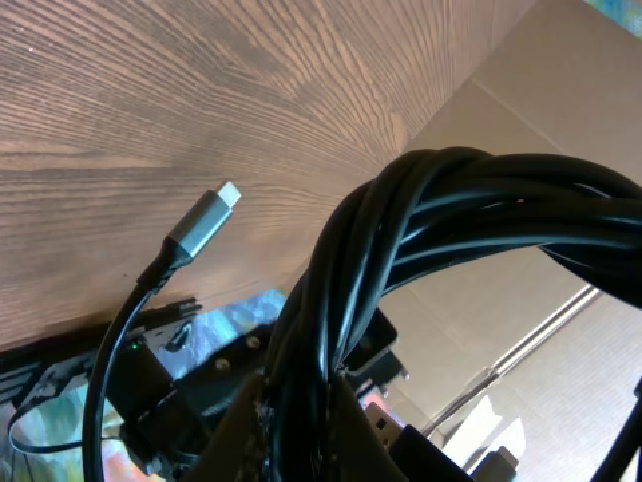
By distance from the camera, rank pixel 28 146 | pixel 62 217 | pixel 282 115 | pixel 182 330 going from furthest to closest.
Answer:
pixel 182 330, pixel 282 115, pixel 62 217, pixel 28 146

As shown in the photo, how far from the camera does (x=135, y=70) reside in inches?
9.43

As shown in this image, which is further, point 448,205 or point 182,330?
point 182,330

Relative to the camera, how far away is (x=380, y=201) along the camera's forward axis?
0.278 feet

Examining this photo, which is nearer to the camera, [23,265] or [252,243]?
[23,265]

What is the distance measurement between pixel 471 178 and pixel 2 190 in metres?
0.249

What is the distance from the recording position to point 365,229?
0.271ft

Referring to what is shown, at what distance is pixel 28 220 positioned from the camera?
261 mm

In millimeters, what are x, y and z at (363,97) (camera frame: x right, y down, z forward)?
(50, -173, 524)

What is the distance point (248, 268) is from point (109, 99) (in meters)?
0.473

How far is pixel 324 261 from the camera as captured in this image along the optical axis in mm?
84

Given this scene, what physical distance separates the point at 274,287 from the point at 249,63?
690 mm

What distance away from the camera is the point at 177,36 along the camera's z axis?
245 millimetres

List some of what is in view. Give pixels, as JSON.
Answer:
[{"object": "silver-tipped plug", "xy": [209, 220]}, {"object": "cables", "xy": [478, 201]}]

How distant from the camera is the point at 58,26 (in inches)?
7.44

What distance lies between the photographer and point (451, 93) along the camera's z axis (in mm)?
845

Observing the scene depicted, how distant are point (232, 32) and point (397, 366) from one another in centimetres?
24.3

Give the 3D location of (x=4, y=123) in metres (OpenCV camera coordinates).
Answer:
(-0.154, -0.057, 0.203)
